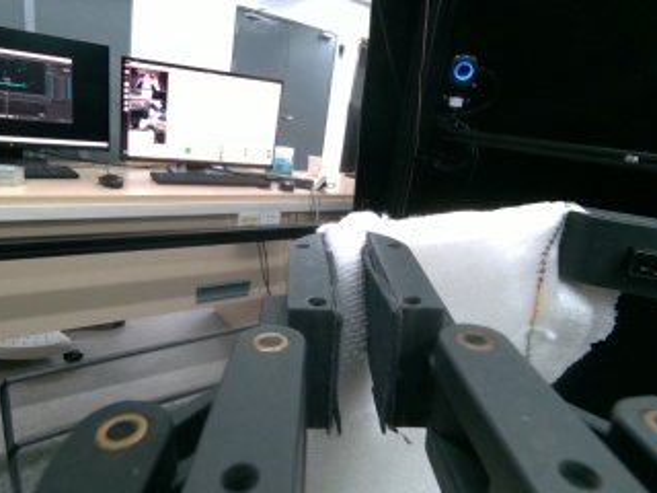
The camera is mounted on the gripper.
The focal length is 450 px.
In this picture, how far from the camera is the wooden desk seen at 68,196 in m?
1.18

the depth at the spot at 311,95 in m?
5.24

Looking at this photo, what's the depth of the spot at 228,249 in m?
1.56

Taking 10 meters as the threshold, is the spot at 296,21 beyond it from the camera? Write 1 for yes and 0 for no.
0

Report the depth value at the spot at 146,177. (Unit: m)
1.53

Is it more than 2 meters from the camera to the spot at 212,103? Write 1 for yes and 0 for no.
0

Which has the larger depth value, the spot at 510,50 or the spot at 627,288?
spot at 510,50

How distant is the spot at 228,249 from the wooden desk seen at 68,196 in m?
0.55

